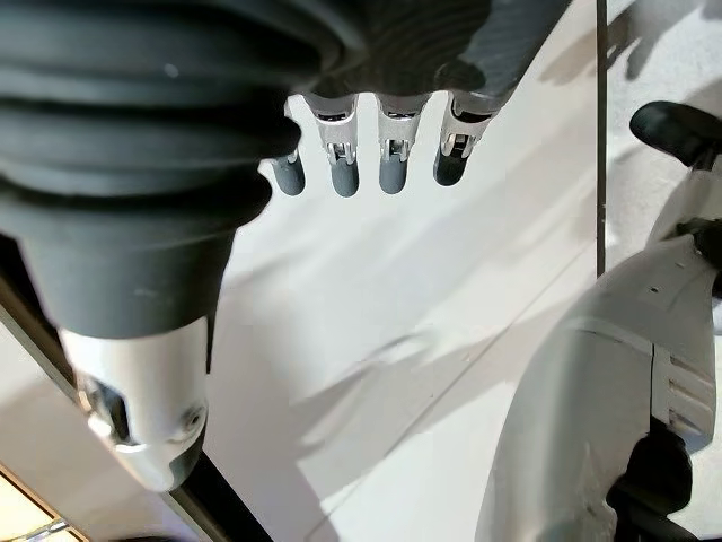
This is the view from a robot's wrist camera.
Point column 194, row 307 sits 0.067 m from the camera.
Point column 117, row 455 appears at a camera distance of 0.083 m.
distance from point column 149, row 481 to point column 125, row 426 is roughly 0.028 m
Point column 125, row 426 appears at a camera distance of 0.076 m.
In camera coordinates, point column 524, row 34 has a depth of 0.071 m.
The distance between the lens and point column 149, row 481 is 0.094 m.
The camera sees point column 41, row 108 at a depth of 0.043 m.
